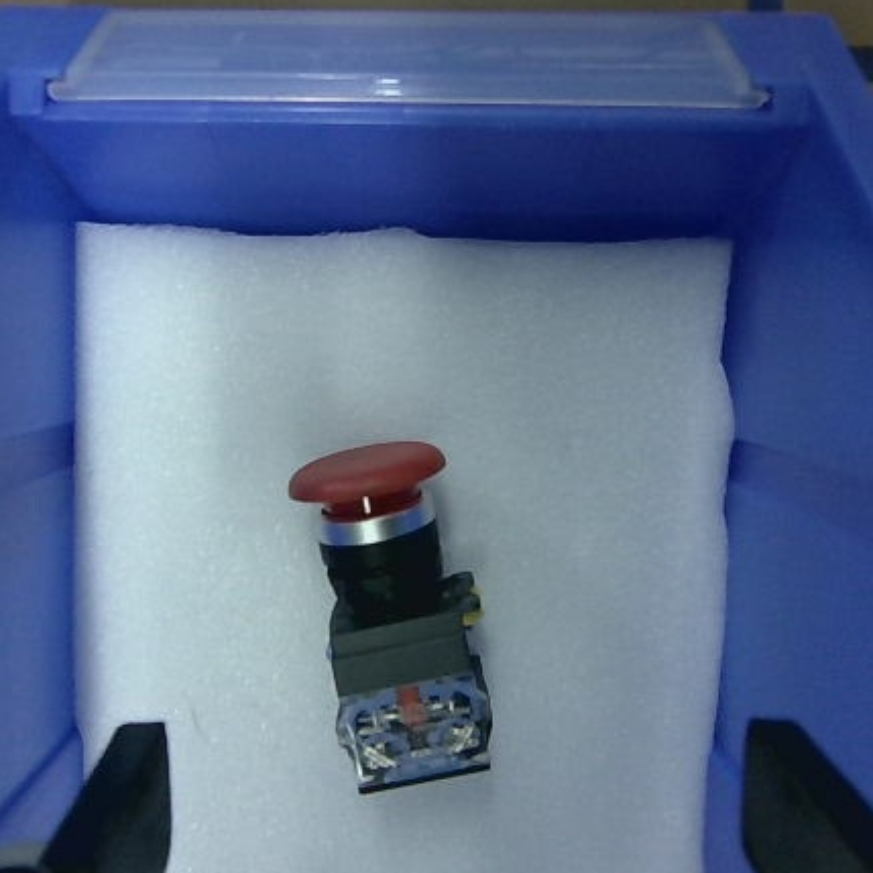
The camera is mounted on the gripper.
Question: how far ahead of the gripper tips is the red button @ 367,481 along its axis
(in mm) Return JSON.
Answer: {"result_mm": 56}

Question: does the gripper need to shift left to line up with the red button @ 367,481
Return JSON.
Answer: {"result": true}

